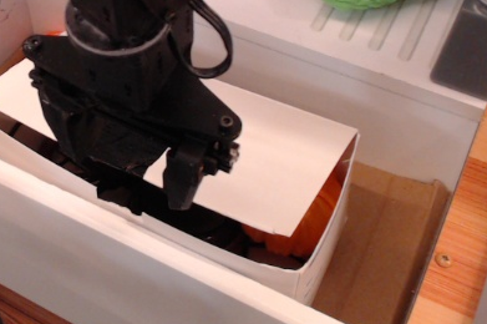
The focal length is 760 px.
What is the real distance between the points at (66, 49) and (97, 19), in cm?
6.2
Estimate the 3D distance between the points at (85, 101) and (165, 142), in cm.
4.1
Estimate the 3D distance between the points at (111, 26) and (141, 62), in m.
0.023
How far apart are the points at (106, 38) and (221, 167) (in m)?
0.084
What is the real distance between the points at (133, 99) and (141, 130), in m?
0.034
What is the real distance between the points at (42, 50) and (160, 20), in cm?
8.5
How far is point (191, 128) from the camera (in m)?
0.304
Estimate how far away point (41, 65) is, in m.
0.330
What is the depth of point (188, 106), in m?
0.310
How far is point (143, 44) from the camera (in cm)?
27.3
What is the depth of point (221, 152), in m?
0.316
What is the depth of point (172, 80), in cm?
31.9
